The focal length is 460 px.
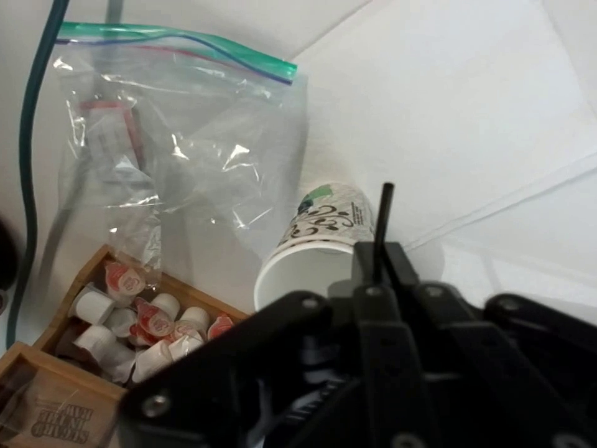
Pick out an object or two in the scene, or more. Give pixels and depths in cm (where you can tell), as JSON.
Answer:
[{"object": "clear plastic bag", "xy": [228, 125]}, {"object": "stacked coffee cups", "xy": [331, 214], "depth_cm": 30.5}, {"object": "black straw", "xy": [384, 214]}, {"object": "dark teal cable", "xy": [26, 162]}]

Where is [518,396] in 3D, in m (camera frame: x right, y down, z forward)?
(0.038, 0.030, 0.080)

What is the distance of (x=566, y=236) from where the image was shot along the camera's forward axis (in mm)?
375

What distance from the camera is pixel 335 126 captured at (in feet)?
1.15

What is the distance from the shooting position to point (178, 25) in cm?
33.2

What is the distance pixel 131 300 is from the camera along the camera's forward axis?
426mm

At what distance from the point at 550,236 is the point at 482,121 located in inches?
4.68

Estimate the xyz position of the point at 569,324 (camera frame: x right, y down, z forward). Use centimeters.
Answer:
(6.6, 2.5, 11.2)

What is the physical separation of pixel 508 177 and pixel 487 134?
0.04 m

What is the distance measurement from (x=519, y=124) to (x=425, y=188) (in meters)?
0.08

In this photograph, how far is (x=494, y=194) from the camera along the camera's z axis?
0.36m

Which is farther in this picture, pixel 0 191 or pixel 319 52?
pixel 0 191

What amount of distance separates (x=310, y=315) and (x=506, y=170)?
29.0 centimetres

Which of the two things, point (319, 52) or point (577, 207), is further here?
point (577, 207)

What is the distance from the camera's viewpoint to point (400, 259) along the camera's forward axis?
15.2cm

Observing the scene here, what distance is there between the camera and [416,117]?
1.115 ft

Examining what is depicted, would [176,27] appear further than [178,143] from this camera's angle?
No

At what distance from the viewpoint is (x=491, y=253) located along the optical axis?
1.283ft
